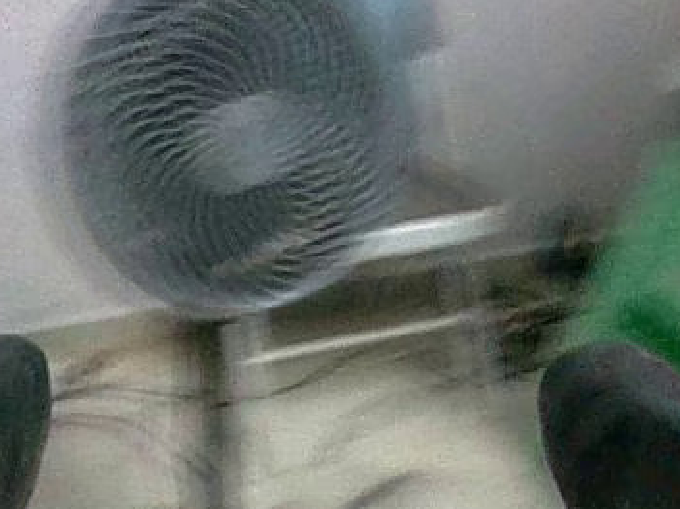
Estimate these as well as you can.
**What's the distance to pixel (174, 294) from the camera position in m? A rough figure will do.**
0.54

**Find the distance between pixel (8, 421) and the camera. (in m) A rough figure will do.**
0.08

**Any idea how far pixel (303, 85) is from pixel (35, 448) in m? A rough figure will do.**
0.49

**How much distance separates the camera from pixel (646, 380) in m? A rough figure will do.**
0.09

